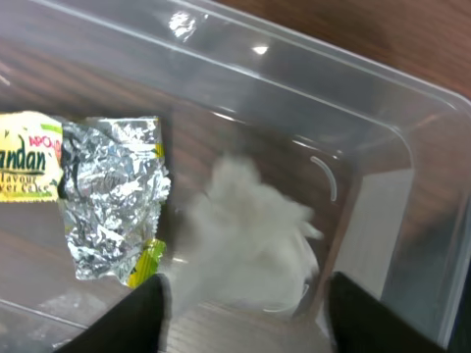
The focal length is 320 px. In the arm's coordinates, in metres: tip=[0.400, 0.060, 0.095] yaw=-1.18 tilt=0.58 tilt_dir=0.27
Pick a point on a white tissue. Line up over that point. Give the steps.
White tissue: pixel (248, 270)
Spot straight below the gripper: (231, 251)
Error right in the image ≈ 0.011 m
Error up in the image ≈ -0.011 m
Image right, in the arm's axes = (cos(yaw), sin(yaw)) = (cos(-1.18), sin(-1.18)) = (0.381, -0.925)
Image up, in the arm's axes = (-sin(yaw), cos(yaw)) = (0.925, 0.381)
Move = error right × image right + error up × image up = 0.011 × (0.381, -0.925) + (-0.011) × (0.925, 0.381) = (-0.006, -0.014) m
New position = tip + move = (0.400, 0.060) + (-0.006, -0.014) = (0.394, 0.046) m
Distance to move = √((-0.006)² + (-0.014)²) = 0.015 m
Already lined up (within 0.02 m)? 0.015 < 0.02, so yes
